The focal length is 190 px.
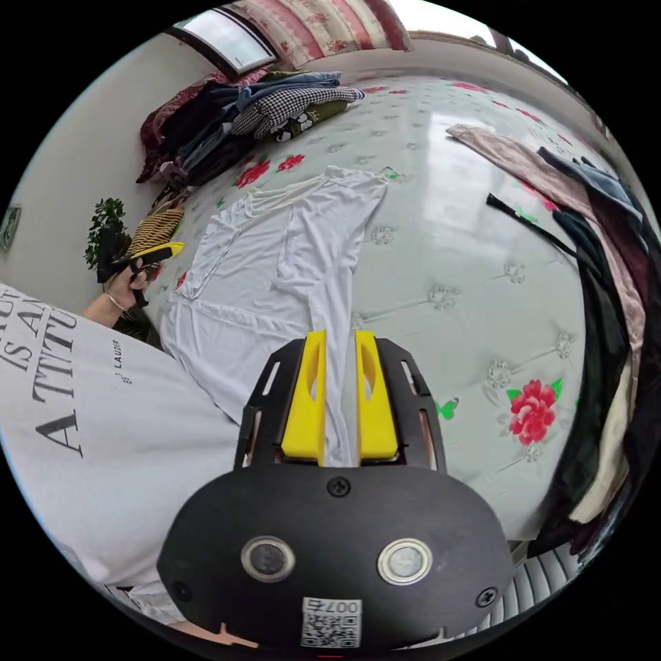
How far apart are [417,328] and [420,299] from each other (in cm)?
3.5

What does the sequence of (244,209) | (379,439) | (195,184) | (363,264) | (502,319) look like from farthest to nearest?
(195,184)
(244,209)
(363,264)
(502,319)
(379,439)

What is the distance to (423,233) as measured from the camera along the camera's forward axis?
22.2 cm

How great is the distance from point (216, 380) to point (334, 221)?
32.3cm

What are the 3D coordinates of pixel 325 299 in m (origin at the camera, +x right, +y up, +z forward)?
(-0.008, 0.048, 0.248)

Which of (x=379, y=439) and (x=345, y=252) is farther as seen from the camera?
(x=345, y=252)

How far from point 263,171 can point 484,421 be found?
720 mm

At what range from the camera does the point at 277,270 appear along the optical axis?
288mm

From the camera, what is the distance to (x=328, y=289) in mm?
249

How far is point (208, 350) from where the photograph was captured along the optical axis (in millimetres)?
315

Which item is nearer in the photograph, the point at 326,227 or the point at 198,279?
the point at 326,227

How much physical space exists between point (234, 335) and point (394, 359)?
0.280 metres

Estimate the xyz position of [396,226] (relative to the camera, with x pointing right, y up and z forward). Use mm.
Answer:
(91, 156, 238)

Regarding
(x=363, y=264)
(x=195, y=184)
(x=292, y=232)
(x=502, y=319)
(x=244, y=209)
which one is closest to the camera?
(x=502, y=319)

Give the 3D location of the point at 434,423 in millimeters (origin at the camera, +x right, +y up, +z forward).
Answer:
(40, -33, 64)

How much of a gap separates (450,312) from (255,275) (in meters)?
0.301

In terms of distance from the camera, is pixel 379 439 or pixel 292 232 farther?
pixel 292 232

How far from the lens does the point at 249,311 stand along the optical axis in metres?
0.295

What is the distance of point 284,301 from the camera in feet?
0.893

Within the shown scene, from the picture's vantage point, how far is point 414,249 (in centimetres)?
22.3

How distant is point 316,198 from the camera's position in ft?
0.979

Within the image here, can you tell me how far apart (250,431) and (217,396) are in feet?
0.924

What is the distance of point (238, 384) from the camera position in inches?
10.65
